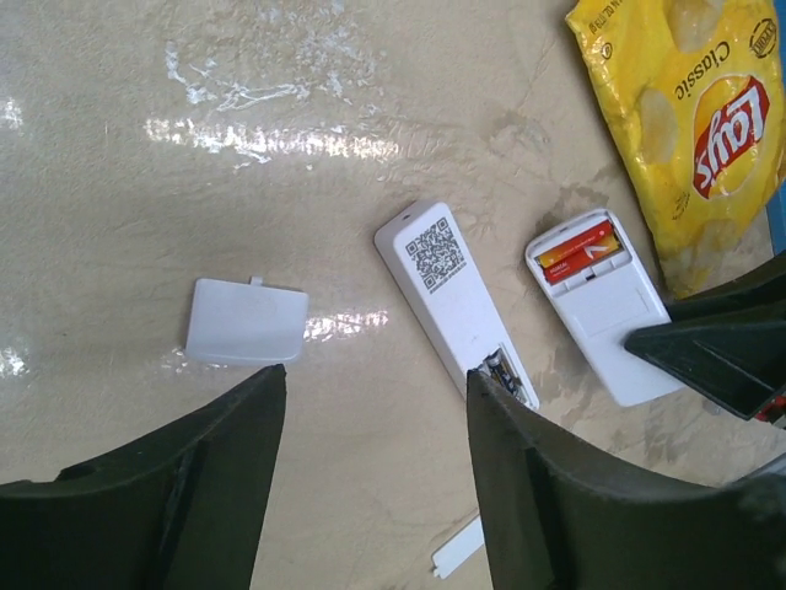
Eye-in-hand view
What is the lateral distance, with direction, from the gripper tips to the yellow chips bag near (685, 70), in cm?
right 19.6
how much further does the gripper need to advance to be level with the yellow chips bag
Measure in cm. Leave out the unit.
23.4
